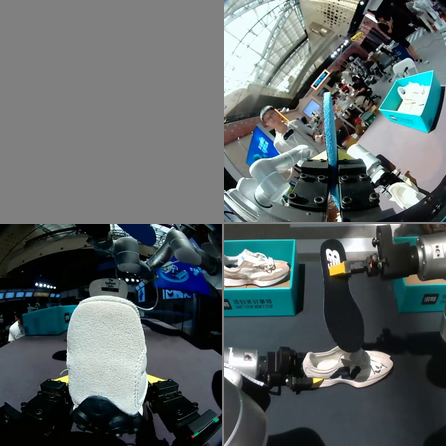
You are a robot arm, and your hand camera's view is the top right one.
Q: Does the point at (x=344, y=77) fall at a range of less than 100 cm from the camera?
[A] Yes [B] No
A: [B]
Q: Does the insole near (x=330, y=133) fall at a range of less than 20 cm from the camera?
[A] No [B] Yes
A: [B]
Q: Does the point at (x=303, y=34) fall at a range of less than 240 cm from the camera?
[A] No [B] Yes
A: [A]
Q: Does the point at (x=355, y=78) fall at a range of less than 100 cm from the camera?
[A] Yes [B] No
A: [B]
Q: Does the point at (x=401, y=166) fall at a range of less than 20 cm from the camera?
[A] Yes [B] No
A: [B]
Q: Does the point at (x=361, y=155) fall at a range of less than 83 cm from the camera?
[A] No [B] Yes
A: [B]
